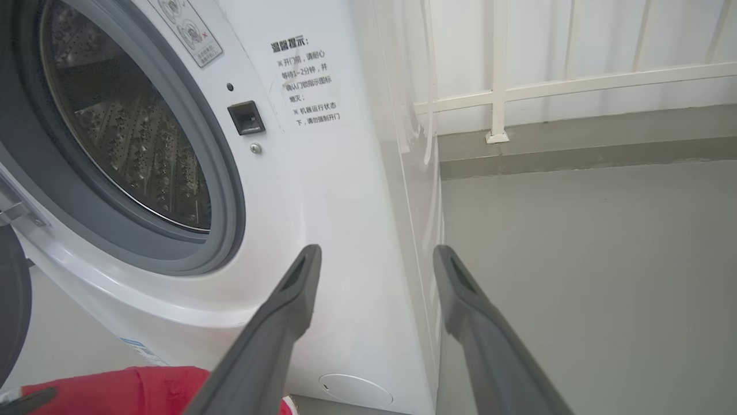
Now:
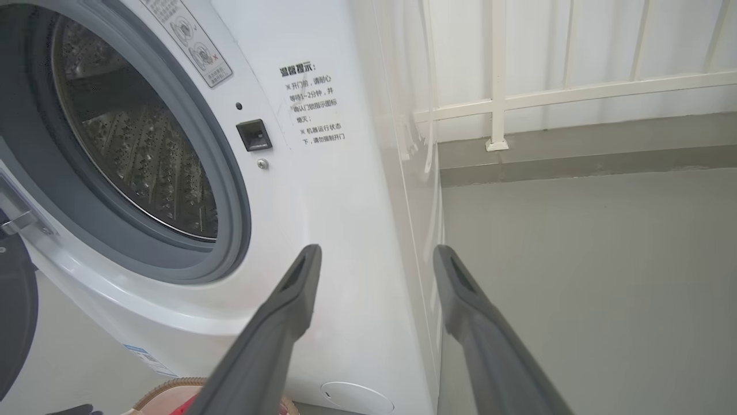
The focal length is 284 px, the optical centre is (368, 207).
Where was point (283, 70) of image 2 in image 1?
[274, 45]
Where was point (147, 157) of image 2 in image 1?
[142, 148]
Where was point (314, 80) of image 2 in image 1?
[307, 56]
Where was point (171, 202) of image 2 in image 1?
[166, 194]
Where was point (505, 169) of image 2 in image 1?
[506, 161]
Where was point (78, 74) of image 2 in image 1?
[69, 62]
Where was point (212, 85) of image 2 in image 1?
[202, 65]
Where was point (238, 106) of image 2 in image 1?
[229, 87]
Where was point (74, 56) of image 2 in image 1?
[65, 44]
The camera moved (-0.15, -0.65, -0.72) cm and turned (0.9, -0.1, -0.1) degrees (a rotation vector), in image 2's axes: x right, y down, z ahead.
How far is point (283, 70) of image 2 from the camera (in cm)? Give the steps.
In image 1: (274, 45)
Lens distortion: small
With the camera's turn undone = (274, 45) rotated by (-0.9, 0.1, 0.1) degrees = (276, 51)
Parallax in y = 51 − 70 = -19 px
Pixels from centre = 51 − 207 = -156 px
Depth = (focal length × move down − pixels from centre × move ahead) ÷ parallax = (284 × (-0.65) − (-156) × (-0.72)) ÷ (-19) = (-184.6 − 112.32) ÷ (-19) = -296.92 ÷ (-19) = 15.6 cm
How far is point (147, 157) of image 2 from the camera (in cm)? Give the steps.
In image 1: (142, 148)
Lens distortion: small
With the camera's turn undone = (142, 148) rotated by (-0.9, 0.1, 0.1) degrees = (144, 152)
Parallax in y = 152 − 157 = -5 px, too small to triangulate
Depth ≈ 51.3 cm
